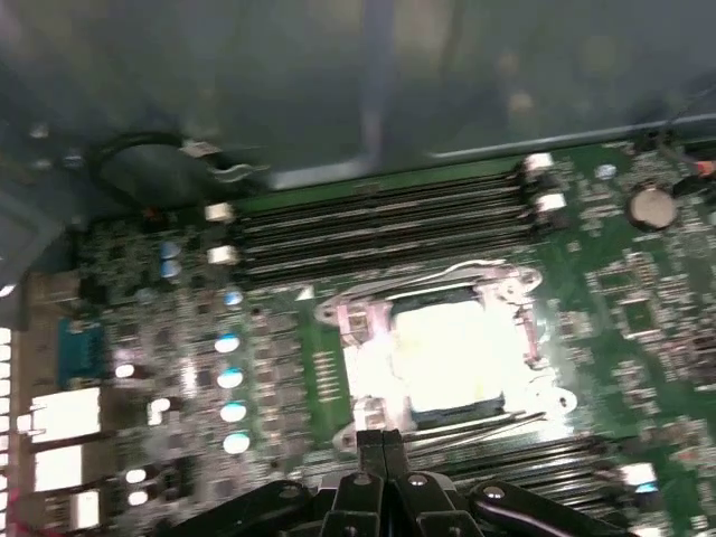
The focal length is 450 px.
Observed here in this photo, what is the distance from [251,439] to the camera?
18.7cm

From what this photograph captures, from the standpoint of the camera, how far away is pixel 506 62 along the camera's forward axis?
0.157 meters

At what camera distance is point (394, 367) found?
189 millimetres

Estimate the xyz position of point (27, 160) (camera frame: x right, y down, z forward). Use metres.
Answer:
(-0.110, -0.038, 0.147)

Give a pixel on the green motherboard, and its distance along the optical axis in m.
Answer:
(628,302), 0.203 m

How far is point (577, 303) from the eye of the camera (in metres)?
0.202

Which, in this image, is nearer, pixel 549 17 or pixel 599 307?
pixel 549 17

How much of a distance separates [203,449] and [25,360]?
7.6 centimetres

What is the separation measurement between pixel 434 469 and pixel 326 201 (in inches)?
5.01

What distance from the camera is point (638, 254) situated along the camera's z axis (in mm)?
208

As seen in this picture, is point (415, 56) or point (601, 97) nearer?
point (415, 56)

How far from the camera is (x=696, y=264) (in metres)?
0.207

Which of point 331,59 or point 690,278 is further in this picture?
point 690,278

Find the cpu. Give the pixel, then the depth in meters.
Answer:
(453, 351), 0.189 meters

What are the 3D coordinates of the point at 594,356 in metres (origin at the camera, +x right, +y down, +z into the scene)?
(0.106, 0.037, 0.196)

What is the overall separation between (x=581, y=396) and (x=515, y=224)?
0.082 metres

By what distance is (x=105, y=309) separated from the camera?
0.662ft

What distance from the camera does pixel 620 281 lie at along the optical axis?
205 mm

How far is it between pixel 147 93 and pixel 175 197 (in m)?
0.069
